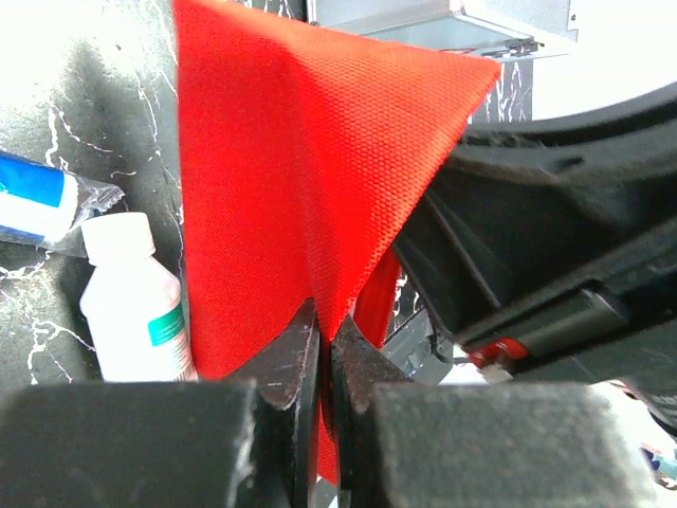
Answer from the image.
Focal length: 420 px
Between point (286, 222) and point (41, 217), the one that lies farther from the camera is point (41, 217).
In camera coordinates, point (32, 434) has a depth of 31 millimetres.
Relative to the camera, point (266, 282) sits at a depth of 156 millimetres.
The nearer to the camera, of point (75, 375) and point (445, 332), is point (445, 332).
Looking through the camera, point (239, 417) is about 33 millimetres away.
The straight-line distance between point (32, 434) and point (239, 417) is 15 millimetres.
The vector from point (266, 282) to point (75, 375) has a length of 133 millimetres.
